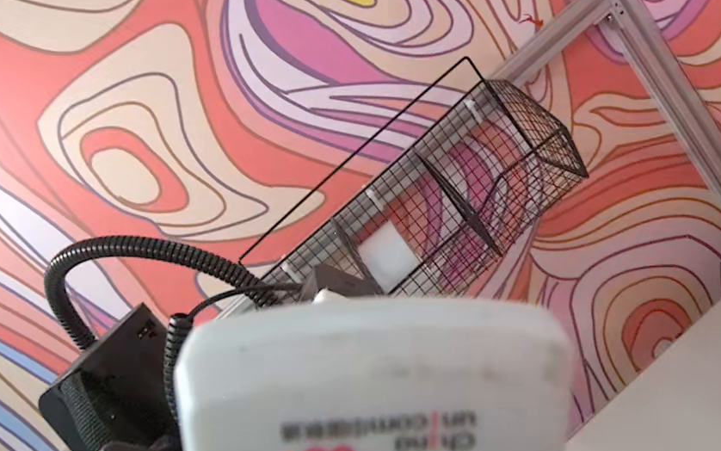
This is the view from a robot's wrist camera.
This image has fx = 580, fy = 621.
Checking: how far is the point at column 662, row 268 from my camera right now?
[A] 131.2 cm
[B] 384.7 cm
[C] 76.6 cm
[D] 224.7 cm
C
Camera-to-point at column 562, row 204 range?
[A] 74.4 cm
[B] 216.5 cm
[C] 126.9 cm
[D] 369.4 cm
A
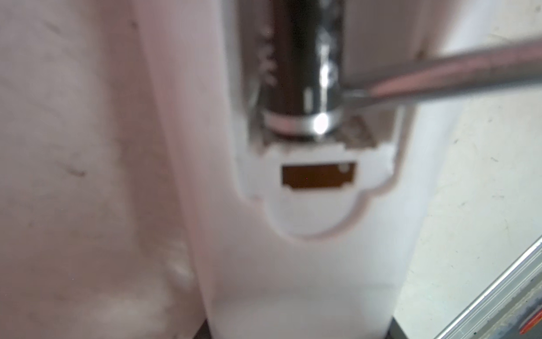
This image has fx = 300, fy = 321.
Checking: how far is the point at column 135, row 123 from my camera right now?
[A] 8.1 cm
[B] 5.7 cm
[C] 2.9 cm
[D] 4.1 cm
B
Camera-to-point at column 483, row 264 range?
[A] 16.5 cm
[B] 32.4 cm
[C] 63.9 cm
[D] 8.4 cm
A
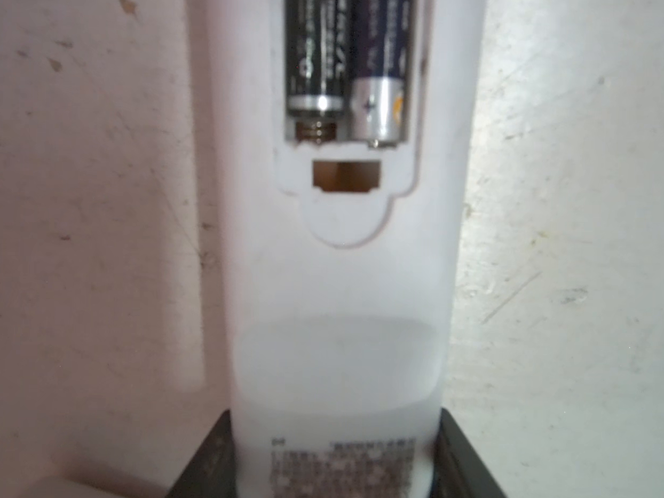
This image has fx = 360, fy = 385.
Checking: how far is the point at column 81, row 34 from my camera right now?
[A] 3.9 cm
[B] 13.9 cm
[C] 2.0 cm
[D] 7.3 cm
D
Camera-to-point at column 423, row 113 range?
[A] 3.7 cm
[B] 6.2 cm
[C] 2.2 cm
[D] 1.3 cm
B
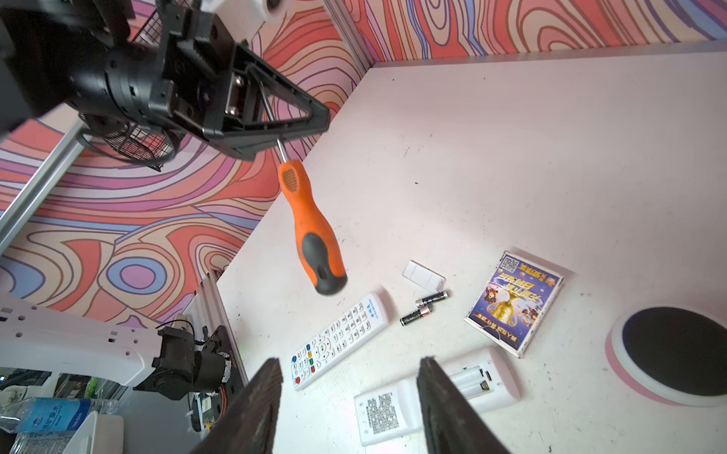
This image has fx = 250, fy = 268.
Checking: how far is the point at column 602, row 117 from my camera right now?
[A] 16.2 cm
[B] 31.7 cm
B
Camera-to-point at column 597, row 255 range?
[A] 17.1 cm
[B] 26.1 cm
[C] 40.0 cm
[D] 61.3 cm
B
